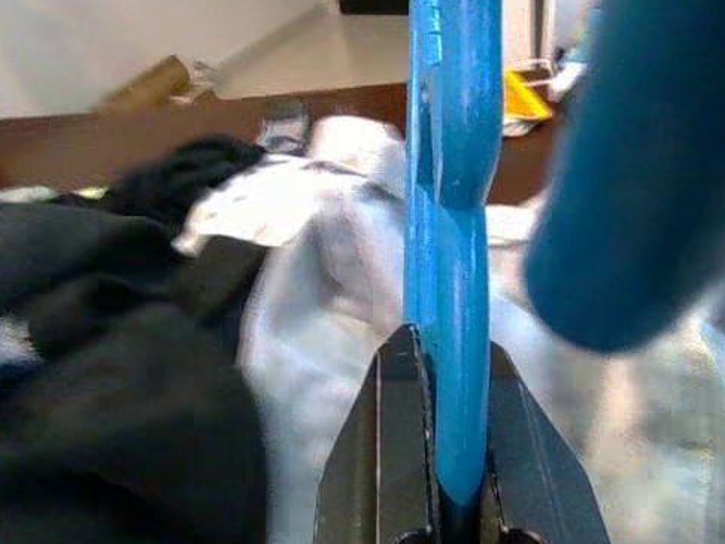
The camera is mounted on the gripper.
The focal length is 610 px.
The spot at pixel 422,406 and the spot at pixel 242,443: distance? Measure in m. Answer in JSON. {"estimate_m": 0.109}
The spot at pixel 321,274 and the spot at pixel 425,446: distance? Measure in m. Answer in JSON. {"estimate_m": 0.153}
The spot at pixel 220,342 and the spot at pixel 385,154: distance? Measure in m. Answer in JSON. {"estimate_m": 0.088}
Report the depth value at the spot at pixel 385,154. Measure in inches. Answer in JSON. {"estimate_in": 8.5}
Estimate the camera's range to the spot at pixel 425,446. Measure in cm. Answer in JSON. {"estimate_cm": 7.3}
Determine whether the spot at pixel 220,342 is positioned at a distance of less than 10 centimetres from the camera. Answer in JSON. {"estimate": false}
